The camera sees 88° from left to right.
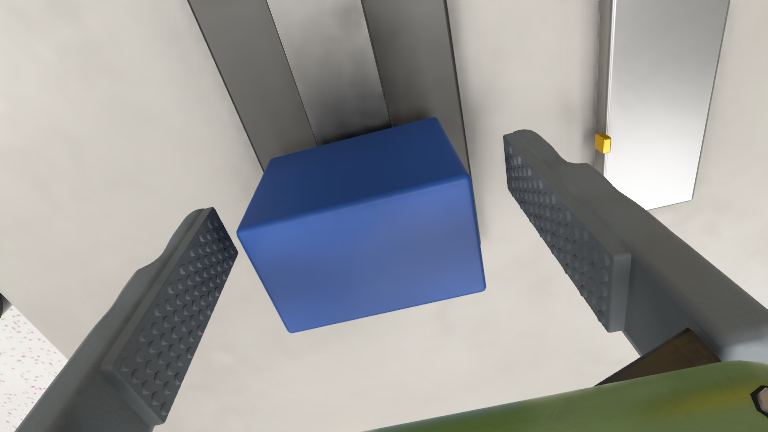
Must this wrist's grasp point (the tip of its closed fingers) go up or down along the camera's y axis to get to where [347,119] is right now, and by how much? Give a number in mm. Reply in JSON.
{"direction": "up", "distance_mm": 34}

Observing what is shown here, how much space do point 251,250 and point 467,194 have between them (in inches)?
2.57

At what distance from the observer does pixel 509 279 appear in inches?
9.84

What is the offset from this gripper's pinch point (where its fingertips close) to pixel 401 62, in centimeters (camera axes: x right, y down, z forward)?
(1.6, -5.9, 2.6)

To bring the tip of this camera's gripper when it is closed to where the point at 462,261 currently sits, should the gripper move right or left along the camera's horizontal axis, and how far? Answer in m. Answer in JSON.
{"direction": "right", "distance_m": 0.033}

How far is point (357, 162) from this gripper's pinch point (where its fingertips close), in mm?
15

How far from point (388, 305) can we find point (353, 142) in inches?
2.47

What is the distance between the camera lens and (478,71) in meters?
0.184

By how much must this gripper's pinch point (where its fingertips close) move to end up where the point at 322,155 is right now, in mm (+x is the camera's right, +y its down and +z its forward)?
(-15, -16, 4)

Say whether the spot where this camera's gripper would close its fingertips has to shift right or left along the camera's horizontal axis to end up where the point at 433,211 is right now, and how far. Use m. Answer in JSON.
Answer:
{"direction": "right", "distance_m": 0.022}

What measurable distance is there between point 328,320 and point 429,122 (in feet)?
0.266

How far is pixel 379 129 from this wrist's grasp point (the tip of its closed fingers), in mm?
39

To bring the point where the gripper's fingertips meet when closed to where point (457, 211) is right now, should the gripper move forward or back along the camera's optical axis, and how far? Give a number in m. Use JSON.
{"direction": "back", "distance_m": 0.030}

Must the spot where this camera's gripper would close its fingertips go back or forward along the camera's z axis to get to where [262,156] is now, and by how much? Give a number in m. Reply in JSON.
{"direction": "forward", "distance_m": 0.045}

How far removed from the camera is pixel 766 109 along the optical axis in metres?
0.201

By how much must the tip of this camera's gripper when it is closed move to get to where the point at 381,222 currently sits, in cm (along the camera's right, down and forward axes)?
(0.7, 0.9, -2.9)

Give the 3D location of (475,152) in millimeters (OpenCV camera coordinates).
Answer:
(47, -32, 204)

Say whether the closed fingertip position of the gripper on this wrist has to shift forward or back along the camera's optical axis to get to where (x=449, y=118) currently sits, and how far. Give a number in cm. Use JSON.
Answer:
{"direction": "forward", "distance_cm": 4.0}

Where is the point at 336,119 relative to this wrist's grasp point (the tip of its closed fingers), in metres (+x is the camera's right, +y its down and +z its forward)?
(-0.012, -0.034, 0.021)

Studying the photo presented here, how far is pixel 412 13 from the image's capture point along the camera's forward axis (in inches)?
6.40
